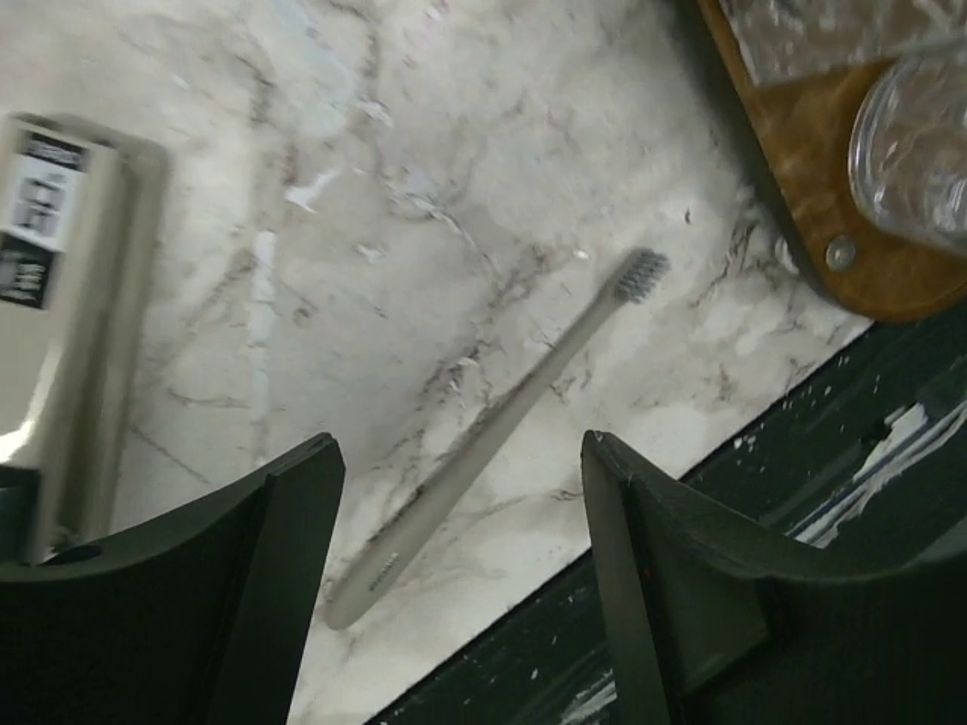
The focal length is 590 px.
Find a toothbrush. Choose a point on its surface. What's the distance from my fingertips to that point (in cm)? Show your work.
Where the fingertips would meet: pixel (460, 444), depth ≈ 14.9 cm
Toothbrush: pixel (401, 539), depth ≈ 22.4 cm
Forward = object depth − fingertip depth = 22.4 − 14.9 = 7.5 cm
Right of the fingertips ≈ -2.6 cm
Down from the fingertips ≈ 4.6 cm
Distance = √(forward² + right² + down²) = √(7.5² + (-2.6)² + 4.6²) = 9.2 cm
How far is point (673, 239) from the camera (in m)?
0.21
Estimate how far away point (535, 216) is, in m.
0.20
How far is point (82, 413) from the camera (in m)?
0.17
